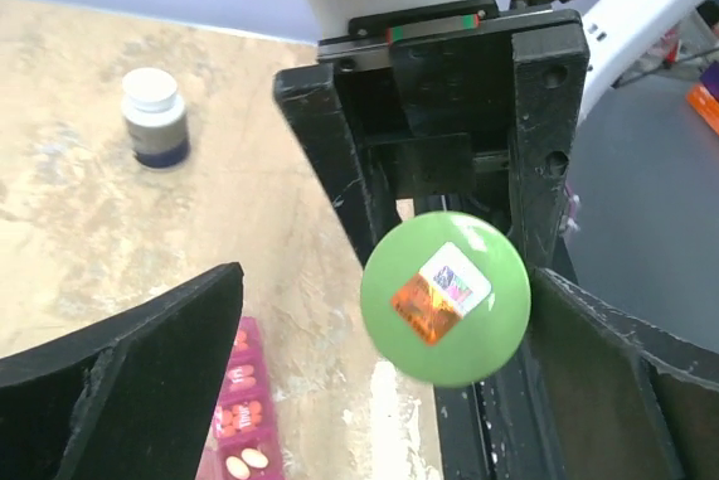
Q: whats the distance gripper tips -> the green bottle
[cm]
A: Around 2.0 centimeters.
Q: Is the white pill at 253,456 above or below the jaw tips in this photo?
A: Below.
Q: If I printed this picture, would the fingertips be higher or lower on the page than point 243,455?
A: Higher.
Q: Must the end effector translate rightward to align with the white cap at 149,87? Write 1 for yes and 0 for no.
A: 0
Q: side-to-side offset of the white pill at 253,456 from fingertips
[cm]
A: Left: 9.9 centimeters.
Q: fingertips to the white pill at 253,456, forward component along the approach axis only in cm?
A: Around 1.1 centimeters.
